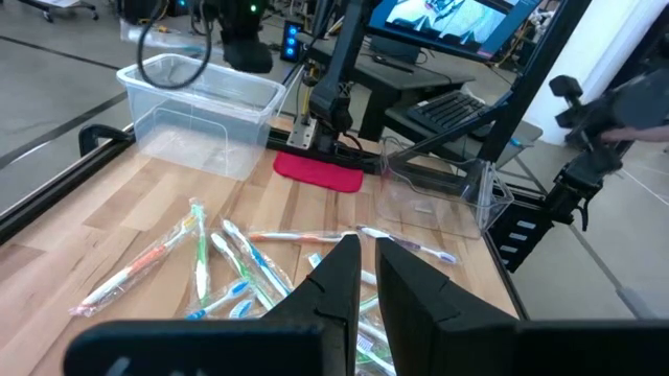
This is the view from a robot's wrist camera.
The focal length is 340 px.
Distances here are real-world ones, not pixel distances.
<question>how far away is the spot at (293, 136) from the spot at (248, 143)</question>
<answer>180 mm</answer>
<question>how far away is the spot at (439, 257) from the spot at (396, 115)</question>
<answer>499 mm</answer>
<question>how far away is the spot at (23, 116) from the spot at (186, 145)</question>
<answer>2191 mm</answer>
<question>How far away does the spot at (248, 143) sit from the point where this was shot?</question>
<answer>605 mm</answer>
<question>From where this photo was taken, how far away is the spot at (97, 194)?</question>
<answer>515 mm</answer>
<question>Find the distance between the spot at (439, 257) and the camera.</question>
<answer>598 mm</answer>
<question>Figure out the depth difference between the spot at (23, 116) and the closer spot at (396, 115)</question>
<answer>1062 mm</answer>
